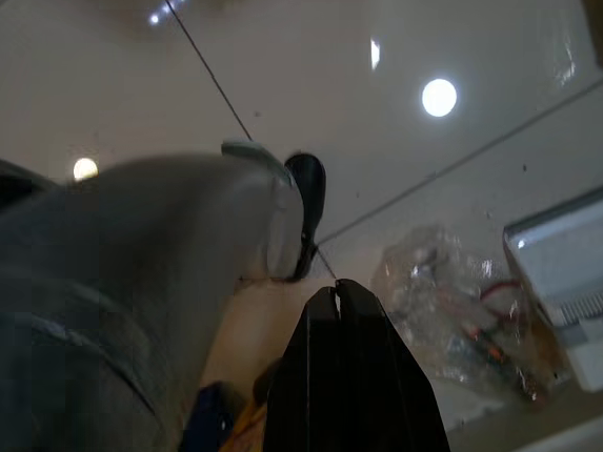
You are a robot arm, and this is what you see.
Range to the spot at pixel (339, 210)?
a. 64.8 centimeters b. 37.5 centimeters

a.

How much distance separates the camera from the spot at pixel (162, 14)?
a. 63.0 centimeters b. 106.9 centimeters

a.

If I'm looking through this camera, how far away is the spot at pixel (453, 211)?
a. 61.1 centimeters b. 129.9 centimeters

a.

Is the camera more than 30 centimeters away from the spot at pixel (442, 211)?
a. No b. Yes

b.

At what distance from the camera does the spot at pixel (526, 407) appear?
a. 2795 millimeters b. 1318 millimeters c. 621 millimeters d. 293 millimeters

c.

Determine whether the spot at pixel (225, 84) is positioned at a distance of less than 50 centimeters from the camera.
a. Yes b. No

b.

